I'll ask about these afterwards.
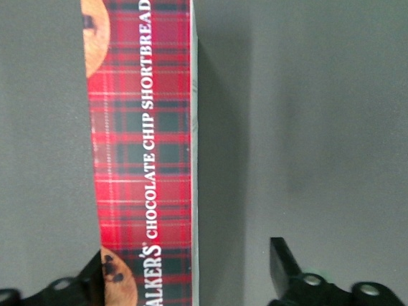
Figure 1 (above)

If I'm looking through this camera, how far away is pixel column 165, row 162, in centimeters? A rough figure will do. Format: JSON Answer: {"estimate_cm": 11}
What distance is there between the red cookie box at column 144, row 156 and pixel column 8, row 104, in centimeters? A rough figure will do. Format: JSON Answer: {"estimate_cm": 14}
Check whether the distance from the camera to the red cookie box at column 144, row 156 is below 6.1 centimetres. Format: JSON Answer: {"estimate": false}
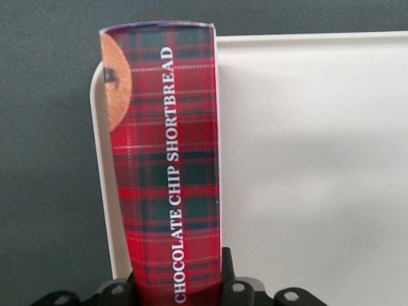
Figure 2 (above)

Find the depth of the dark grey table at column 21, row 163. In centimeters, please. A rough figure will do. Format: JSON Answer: {"estimate_cm": 20}
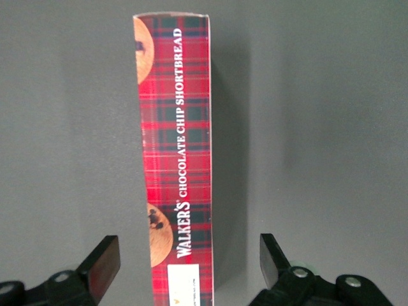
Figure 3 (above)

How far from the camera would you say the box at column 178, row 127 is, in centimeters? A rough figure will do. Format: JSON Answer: {"estimate_cm": 14}
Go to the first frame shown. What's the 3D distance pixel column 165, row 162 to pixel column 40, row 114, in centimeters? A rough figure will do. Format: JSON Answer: {"estimate_cm": 13}
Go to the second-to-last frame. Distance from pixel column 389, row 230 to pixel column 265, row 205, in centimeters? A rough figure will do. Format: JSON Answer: {"estimate_cm": 10}
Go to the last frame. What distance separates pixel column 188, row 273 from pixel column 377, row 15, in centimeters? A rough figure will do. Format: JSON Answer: {"estimate_cm": 25}
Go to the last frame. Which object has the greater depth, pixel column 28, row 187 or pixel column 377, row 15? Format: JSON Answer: {"estimate": "pixel column 28, row 187"}
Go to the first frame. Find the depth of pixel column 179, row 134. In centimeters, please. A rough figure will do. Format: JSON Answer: {"estimate_cm": 11}
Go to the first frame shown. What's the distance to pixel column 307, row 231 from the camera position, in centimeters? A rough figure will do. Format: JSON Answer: {"estimate_cm": 21}
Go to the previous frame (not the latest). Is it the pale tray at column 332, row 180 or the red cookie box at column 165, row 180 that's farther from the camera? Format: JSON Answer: {"estimate": "pale tray"}
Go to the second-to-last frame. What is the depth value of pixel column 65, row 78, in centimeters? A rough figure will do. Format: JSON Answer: {"estimate_cm": 20}
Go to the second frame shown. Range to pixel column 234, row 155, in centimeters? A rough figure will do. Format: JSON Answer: {"estimate_cm": 21}
